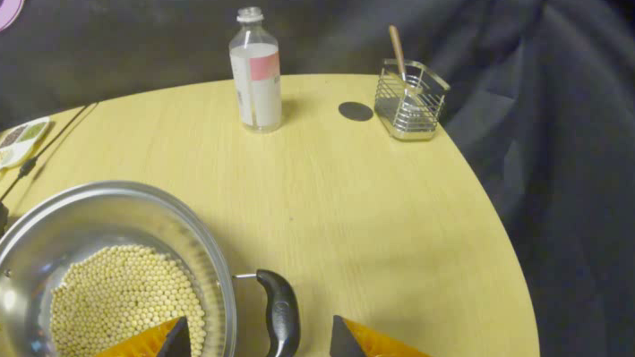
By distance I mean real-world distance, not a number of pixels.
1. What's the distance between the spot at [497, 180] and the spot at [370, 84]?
20.7 in.
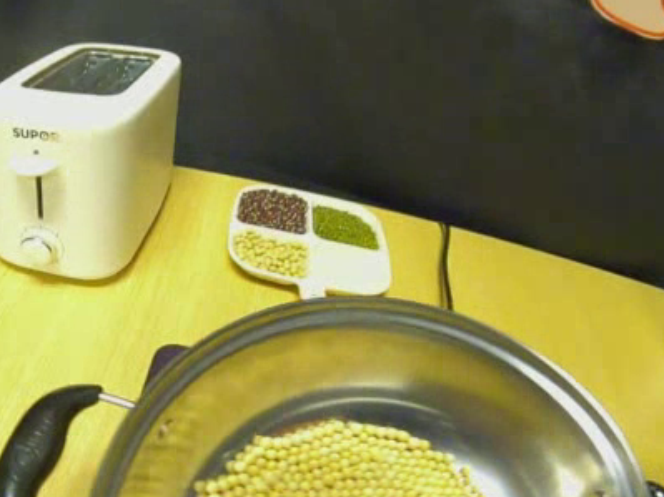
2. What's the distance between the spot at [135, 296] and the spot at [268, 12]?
14.4 in.
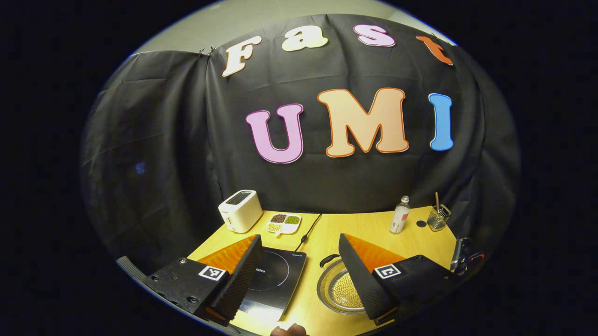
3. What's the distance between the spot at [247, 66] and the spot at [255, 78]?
4.5 in.
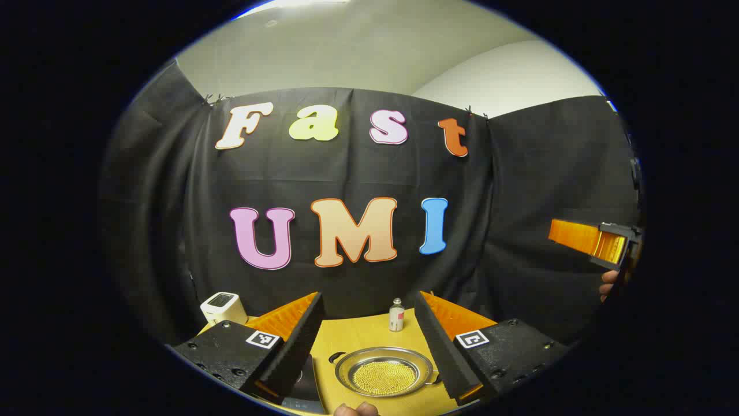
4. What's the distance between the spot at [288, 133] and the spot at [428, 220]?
31.5 in.
